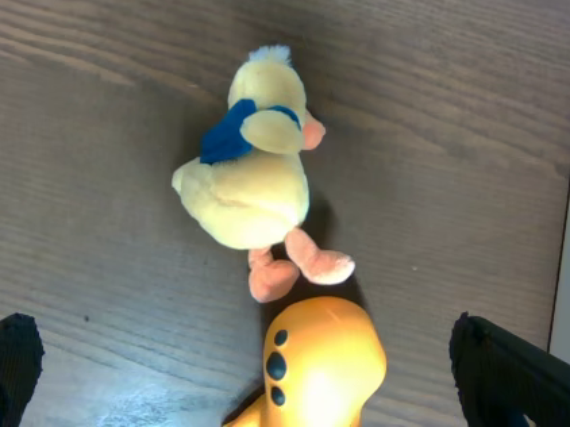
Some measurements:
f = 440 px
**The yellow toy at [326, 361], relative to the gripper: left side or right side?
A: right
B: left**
A: right

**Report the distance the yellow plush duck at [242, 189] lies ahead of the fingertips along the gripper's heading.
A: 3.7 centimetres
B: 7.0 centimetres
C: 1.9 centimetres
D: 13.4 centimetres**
D: 13.4 centimetres

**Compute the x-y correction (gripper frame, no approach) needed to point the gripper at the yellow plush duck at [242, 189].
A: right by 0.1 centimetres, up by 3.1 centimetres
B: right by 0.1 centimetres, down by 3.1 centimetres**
B: right by 0.1 centimetres, down by 3.1 centimetres

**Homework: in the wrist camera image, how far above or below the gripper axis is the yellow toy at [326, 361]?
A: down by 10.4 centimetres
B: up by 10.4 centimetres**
A: down by 10.4 centimetres

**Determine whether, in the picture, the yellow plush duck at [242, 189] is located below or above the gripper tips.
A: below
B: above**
B: above

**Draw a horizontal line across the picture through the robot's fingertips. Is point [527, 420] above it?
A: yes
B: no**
B: no

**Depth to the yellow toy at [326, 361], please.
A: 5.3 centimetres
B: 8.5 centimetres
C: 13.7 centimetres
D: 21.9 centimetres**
D: 21.9 centimetres

